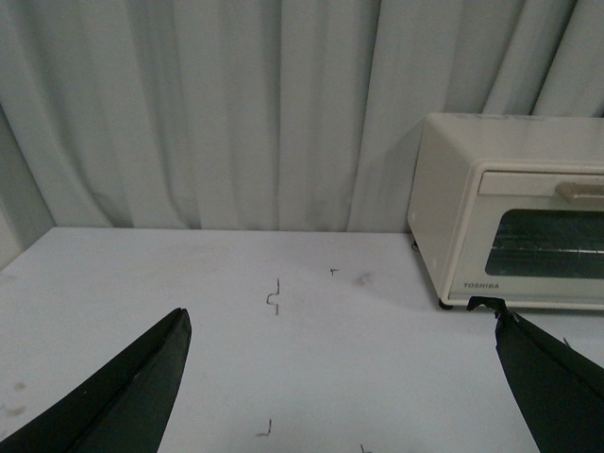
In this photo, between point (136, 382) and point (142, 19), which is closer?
point (136, 382)

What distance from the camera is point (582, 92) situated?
0.48m

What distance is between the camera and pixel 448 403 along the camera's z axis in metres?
0.36

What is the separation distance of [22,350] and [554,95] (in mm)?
720

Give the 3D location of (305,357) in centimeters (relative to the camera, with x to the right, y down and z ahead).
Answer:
(0.4, 13.7, 41.2)

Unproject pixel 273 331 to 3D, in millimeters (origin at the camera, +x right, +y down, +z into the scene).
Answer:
(-34, 118, 445)

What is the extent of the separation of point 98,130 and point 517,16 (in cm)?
56.3

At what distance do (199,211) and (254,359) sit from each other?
269 millimetres

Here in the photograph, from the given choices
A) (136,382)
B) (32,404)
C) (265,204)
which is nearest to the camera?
(136,382)

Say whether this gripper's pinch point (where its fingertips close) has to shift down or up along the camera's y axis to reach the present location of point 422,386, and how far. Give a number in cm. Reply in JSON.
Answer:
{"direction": "down", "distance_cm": 13.6}

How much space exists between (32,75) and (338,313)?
49.3 cm

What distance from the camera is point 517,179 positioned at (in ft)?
1.14

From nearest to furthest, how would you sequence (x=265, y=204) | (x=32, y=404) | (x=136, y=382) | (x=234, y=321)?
(x=136, y=382)
(x=32, y=404)
(x=234, y=321)
(x=265, y=204)

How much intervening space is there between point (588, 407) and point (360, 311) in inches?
16.06

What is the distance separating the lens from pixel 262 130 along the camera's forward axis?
517 millimetres

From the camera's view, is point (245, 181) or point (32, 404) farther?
point (245, 181)

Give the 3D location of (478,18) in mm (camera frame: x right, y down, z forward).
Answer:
(213, -257, 449)

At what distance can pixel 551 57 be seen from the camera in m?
0.49

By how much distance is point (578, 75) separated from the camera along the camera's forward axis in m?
0.47

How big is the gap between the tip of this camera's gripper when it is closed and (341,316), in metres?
0.38

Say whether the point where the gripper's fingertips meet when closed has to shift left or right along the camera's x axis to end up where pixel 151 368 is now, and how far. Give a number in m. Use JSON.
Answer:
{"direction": "left", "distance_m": 0.041}

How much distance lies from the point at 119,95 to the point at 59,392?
1.160 feet

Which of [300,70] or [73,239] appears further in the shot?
[73,239]

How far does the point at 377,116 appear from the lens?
497 mm

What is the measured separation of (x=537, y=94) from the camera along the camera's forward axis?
1.689 ft

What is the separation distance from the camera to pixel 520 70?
47.4 centimetres

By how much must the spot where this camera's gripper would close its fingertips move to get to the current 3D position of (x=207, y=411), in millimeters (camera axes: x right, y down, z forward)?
(-98, 149, 252)
